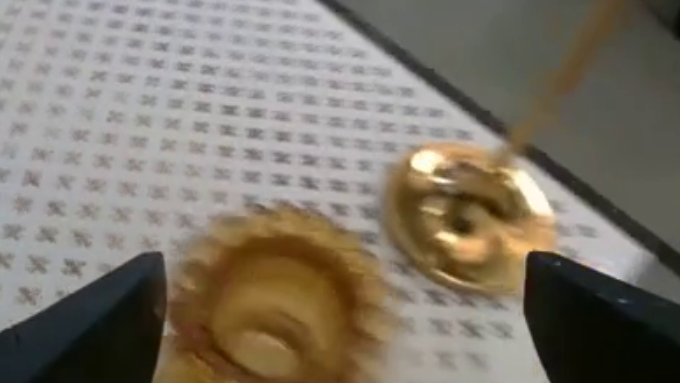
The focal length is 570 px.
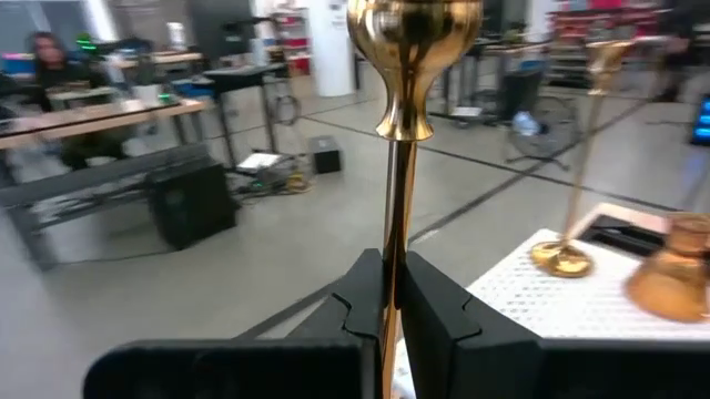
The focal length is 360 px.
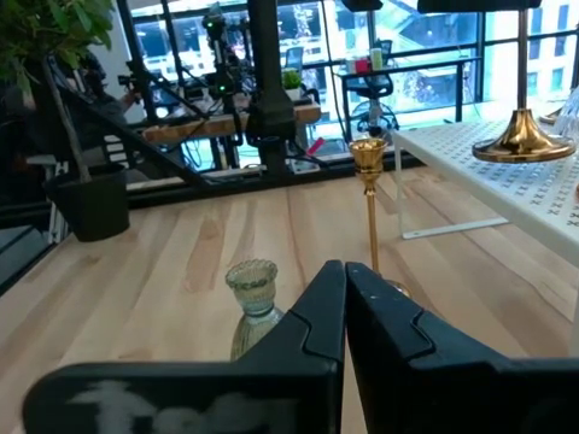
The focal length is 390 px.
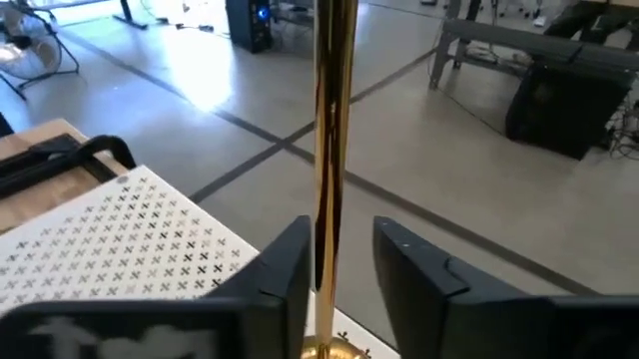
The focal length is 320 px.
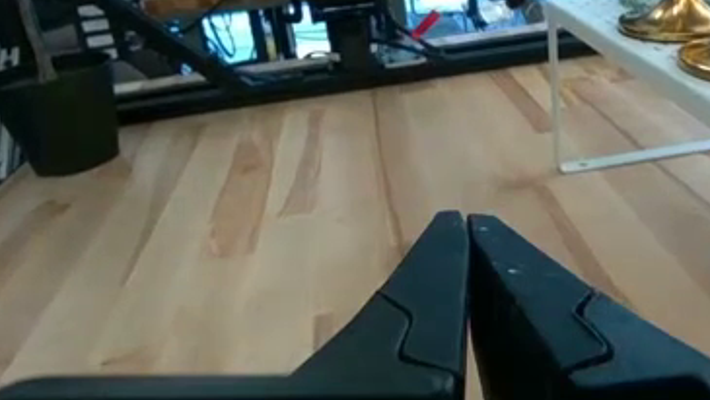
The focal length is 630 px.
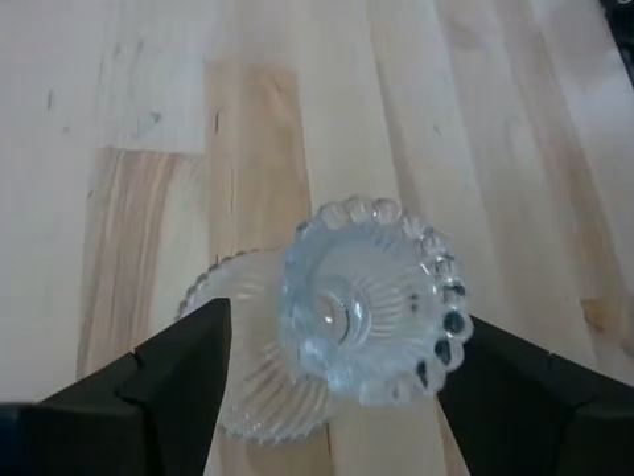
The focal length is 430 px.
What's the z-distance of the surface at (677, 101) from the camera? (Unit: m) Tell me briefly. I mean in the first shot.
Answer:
1.977 m from the camera.
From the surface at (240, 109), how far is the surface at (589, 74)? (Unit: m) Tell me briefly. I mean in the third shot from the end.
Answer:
My estimate is 2.224 m.
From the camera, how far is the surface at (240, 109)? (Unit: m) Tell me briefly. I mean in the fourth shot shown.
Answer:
The surface at (240, 109) sits about 2.504 m away.
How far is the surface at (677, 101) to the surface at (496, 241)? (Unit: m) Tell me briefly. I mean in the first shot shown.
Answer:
Best guess: 2.093 m.
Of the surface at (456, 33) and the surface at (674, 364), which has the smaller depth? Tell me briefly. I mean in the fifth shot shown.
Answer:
Looks like the surface at (674, 364).
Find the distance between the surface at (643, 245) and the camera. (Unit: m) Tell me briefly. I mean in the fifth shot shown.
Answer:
Somewhere near 0.385 m.
